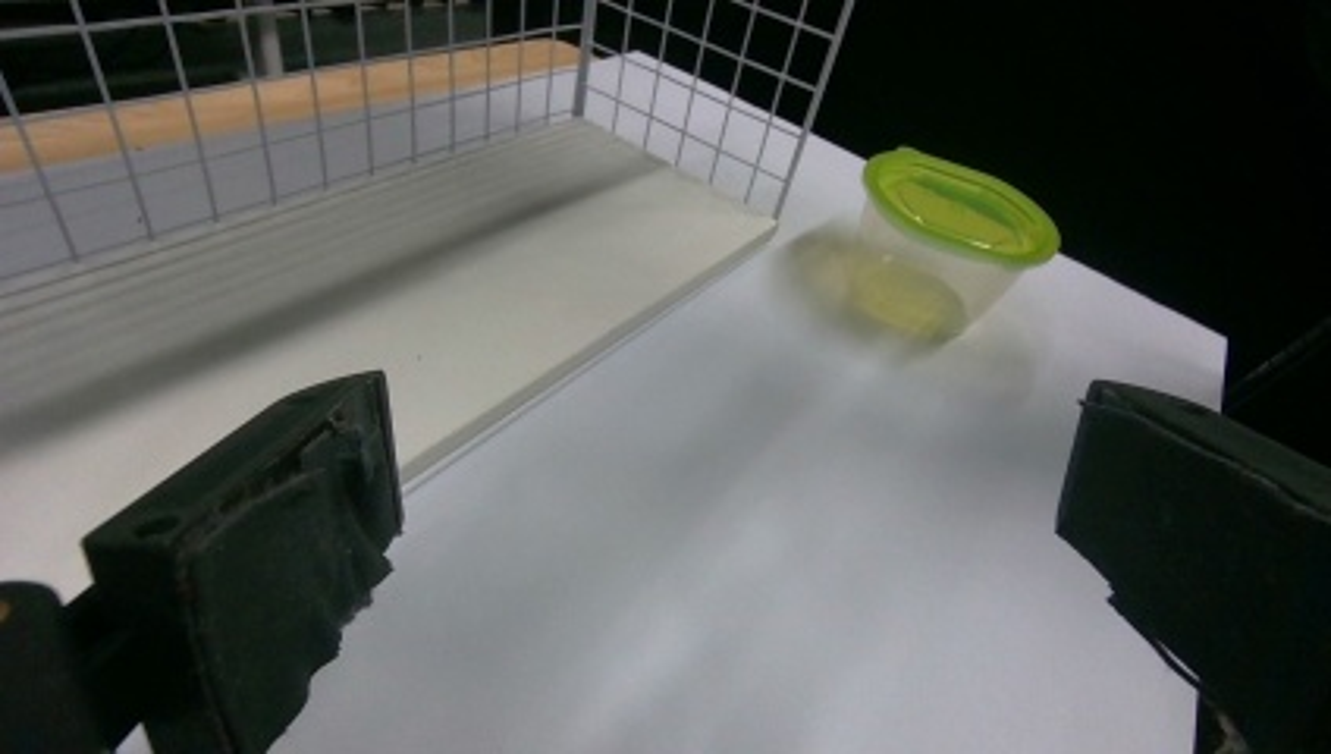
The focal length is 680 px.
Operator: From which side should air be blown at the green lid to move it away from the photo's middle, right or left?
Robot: left
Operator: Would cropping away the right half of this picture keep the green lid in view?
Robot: no
